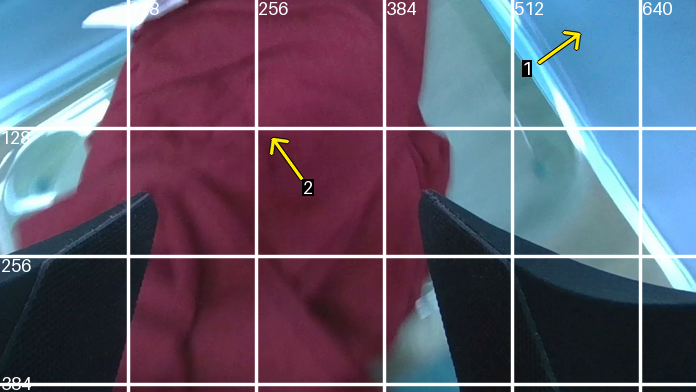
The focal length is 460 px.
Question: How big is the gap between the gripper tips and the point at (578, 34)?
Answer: 0.177 meters

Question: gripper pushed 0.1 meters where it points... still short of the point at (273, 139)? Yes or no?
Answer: no

